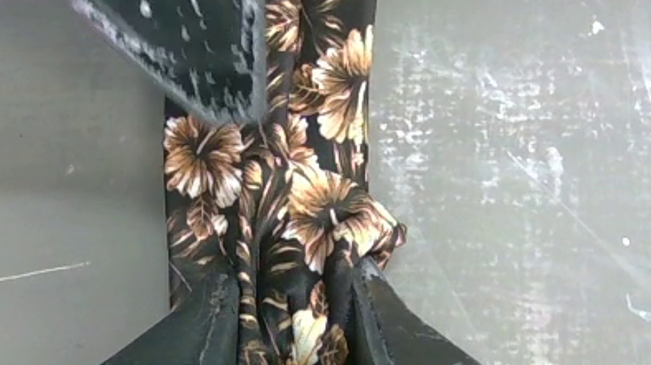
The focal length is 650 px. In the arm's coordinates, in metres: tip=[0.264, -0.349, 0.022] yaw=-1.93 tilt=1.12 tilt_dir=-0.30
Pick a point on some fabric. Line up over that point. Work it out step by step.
Fabric: pixel (270, 199)
Where the gripper would land: (298, 273)
Gap right in the picture ≈ -0.006 m
Gap up in the picture ≈ 0.016 m
Picture right, in the arm's axes = (cos(yaw), sin(yaw)) = (cos(-1.93), sin(-1.93)) = (-0.352, -0.936)
Picture up, in the arm's axes = (-sin(yaw), cos(yaw)) = (0.936, -0.352)
Move = gap right · picture right + gap up · picture up = -0.006 · (-0.352, -0.936) + 0.016 · (0.936, -0.352) = (0.017, 0.000) m
New position = tip + move = (0.264, -0.349) + (0.017, 0.000) = (0.281, -0.349) m
Length of the move = √(0.017² + 0.000²) = 0.017 m
Lined up to begin with (within 0.02 m)? 0.017 < 0.02, so yes
